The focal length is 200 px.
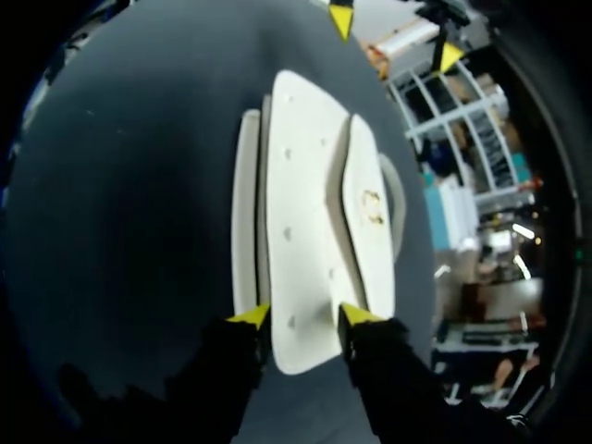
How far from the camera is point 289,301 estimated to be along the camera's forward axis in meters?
0.096

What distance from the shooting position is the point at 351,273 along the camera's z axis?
5.09 inches

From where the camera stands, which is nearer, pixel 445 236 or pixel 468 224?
pixel 468 224

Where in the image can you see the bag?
[305, 213]

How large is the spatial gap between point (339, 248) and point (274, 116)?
94 mm

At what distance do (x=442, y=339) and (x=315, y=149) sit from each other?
385.6 centimetres

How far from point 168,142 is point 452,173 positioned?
10.530ft

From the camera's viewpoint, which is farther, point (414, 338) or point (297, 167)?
point (414, 338)

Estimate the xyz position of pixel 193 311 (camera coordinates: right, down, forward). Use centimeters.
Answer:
(-7.8, 5.6, 11.2)

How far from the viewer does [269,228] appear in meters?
0.095

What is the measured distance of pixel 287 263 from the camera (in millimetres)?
100

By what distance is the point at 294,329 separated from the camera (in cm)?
9.5

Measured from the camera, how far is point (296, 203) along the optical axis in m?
0.109

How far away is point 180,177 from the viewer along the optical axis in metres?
0.121

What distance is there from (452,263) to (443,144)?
2182 millimetres

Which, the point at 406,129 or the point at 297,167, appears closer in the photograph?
the point at 297,167

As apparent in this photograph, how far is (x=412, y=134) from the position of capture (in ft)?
8.019

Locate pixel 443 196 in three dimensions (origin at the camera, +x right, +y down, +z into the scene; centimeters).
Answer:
(112.0, -27.7, 130.1)
